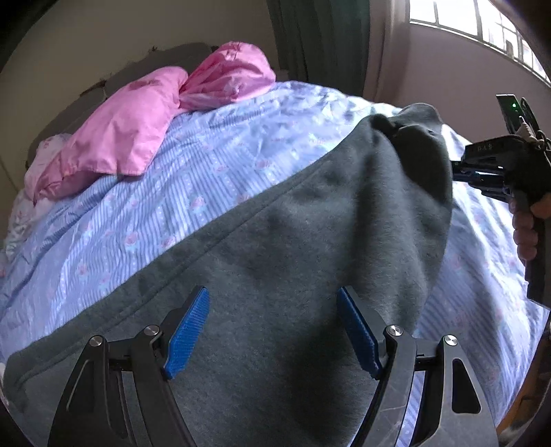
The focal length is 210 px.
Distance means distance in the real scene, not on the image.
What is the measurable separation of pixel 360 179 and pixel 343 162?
2.7 cm

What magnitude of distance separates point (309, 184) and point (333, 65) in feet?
5.191

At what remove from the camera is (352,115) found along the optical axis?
0.357 meters

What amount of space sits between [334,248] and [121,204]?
0.329m

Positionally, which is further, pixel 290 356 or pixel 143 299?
pixel 143 299

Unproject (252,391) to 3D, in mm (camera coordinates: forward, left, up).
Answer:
(115, 14, -107)

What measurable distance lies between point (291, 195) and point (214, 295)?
10.8cm

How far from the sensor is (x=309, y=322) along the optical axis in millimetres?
137

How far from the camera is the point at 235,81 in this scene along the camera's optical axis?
44.9 centimetres

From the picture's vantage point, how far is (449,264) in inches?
6.22

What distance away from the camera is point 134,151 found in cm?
32.0

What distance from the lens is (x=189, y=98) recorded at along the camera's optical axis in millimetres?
478

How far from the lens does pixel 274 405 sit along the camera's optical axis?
4.16 inches

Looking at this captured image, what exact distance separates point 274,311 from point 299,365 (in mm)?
44

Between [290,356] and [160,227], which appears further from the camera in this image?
[160,227]

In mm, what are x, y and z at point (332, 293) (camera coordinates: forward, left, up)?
(143, -42, -42)

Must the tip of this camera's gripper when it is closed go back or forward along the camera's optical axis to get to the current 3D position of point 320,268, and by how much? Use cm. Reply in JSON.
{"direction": "forward", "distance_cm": 2.5}

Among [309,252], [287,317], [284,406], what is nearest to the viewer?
[284,406]

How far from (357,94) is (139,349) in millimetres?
1630

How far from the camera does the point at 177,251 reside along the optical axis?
0.582ft

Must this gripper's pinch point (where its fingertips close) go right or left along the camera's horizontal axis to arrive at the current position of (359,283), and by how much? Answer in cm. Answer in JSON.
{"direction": "right", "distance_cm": 6.0}

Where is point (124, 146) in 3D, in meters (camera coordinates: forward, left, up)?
(0.319, 0.294, 0.175)

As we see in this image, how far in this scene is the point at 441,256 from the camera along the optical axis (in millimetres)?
136

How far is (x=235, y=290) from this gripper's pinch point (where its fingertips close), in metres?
0.043

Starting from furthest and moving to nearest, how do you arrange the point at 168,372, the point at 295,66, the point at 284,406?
the point at 295,66 → the point at 284,406 → the point at 168,372

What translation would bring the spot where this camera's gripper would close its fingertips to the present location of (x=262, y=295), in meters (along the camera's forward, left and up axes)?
(0.026, 0.008, -0.012)

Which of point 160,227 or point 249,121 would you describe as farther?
point 249,121
